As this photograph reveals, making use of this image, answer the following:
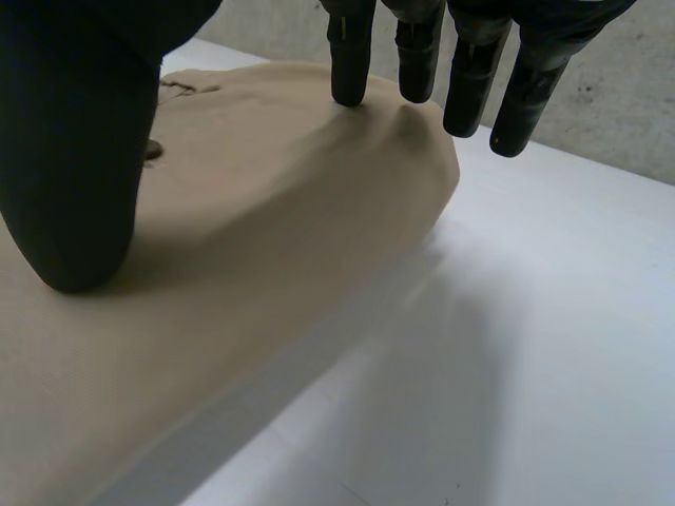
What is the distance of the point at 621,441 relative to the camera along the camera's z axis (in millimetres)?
217

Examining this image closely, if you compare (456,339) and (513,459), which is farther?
(456,339)

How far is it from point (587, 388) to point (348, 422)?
143 millimetres

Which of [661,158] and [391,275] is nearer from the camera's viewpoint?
[391,275]

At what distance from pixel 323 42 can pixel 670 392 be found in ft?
2.114

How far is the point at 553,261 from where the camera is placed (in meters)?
0.325

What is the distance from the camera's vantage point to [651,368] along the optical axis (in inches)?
9.93

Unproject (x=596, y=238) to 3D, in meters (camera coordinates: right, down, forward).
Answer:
(0.229, -0.009, 0.360)

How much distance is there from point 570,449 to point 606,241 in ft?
0.715

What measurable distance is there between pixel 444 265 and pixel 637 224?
229 millimetres

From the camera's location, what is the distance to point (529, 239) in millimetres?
346

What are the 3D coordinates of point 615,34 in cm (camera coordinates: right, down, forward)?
(31.8, -24.3, 46.4)

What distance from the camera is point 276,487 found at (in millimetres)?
179

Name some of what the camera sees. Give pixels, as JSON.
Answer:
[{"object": "shorts", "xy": [264, 211]}]

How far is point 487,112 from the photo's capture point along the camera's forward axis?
22.49 inches

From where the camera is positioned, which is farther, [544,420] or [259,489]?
[544,420]

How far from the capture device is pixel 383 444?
199mm

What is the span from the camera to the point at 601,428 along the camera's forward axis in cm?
22.1
